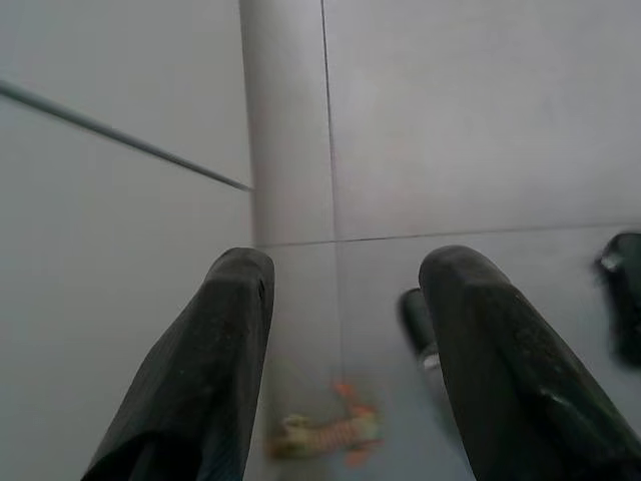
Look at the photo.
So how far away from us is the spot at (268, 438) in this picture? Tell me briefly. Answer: Roughly 0.665 meters.
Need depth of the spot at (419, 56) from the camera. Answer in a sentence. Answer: That's 0.640 meters.
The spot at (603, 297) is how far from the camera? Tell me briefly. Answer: Maybe 0.601 meters.
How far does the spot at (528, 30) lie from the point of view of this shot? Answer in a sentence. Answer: It's roughly 0.615 meters from the lens.
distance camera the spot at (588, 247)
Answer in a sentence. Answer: The camera is 0.606 meters from the spot at (588, 247).
